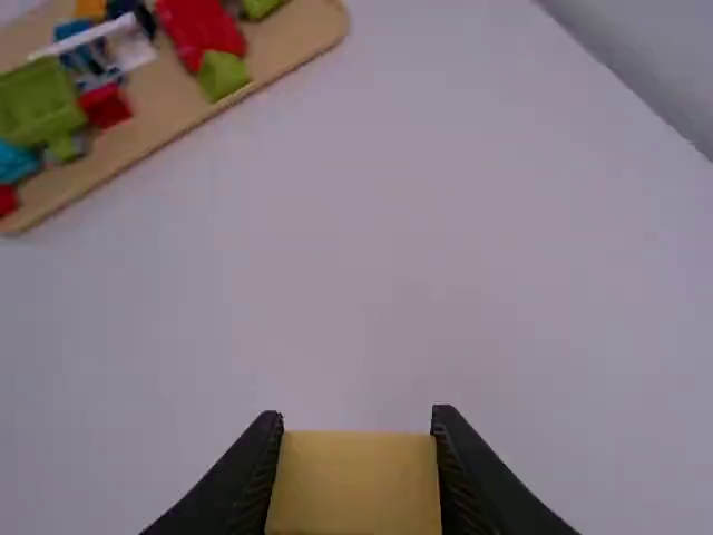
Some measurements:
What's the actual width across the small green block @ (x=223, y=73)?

My estimate is 1.7 inches.

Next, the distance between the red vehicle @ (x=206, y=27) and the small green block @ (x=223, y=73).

2.1 inches

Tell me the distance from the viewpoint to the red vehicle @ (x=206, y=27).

That's 15.3 inches.

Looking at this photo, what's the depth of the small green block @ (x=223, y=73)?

Estimated at 14.7 inches.

